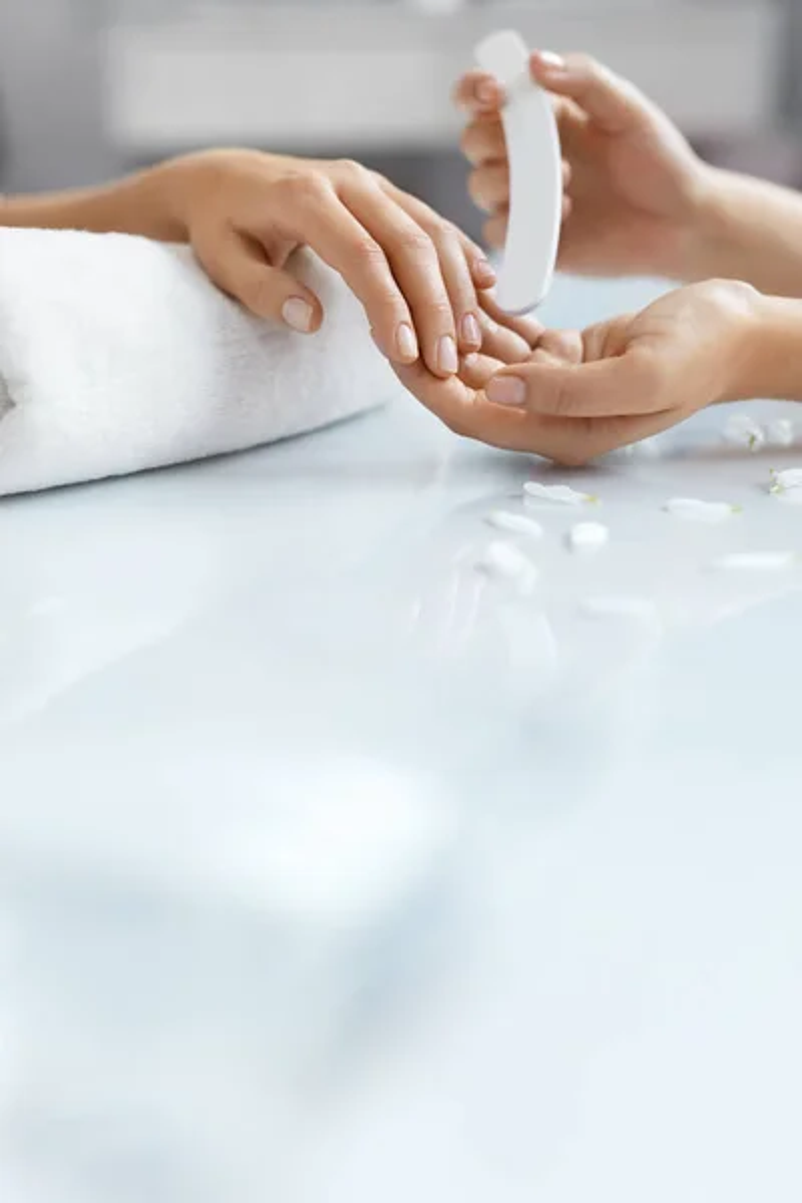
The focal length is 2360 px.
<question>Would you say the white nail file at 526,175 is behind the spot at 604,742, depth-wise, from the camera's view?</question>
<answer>Yes</answer>
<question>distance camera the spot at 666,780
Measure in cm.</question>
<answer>I'd say 81.8 cm.</answer>
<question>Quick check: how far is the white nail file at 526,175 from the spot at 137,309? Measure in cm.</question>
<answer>Close to 25.1 cm.</answer>
